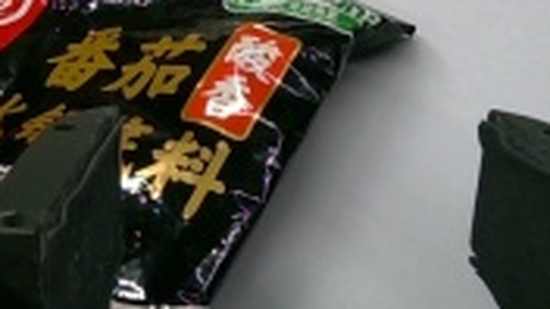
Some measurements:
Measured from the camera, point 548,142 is 9.1 cm away.
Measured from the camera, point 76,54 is 18.2 cm away.
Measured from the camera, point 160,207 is 14.3 cm away.
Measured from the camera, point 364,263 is 15.9 cm away.
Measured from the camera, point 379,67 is 20.1 cm away.
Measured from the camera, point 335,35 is 16.9 cm away.
